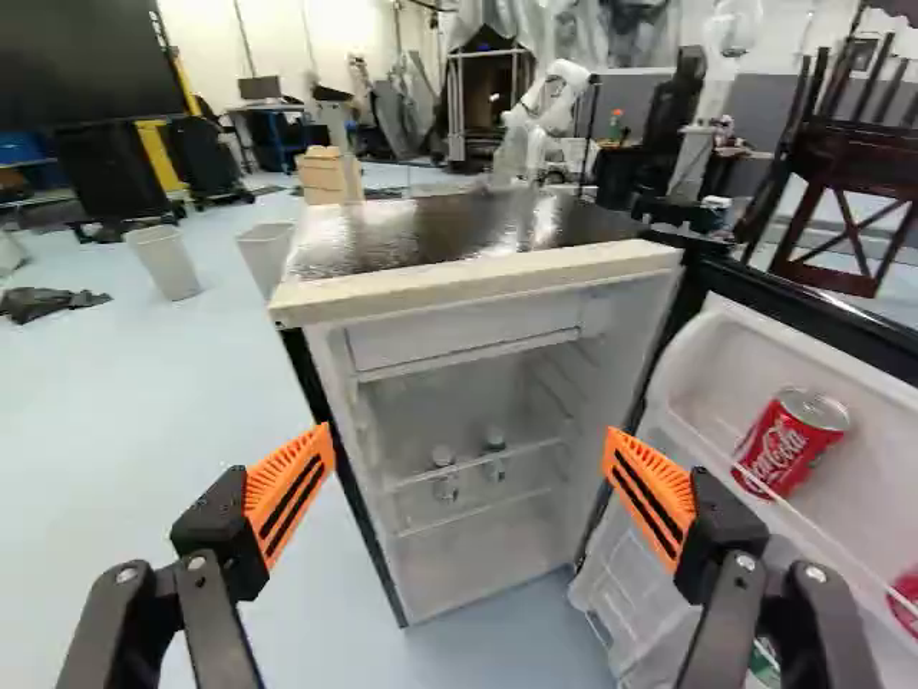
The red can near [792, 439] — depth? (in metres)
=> 0.286 m.
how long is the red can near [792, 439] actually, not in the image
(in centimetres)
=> 10.7 cm.
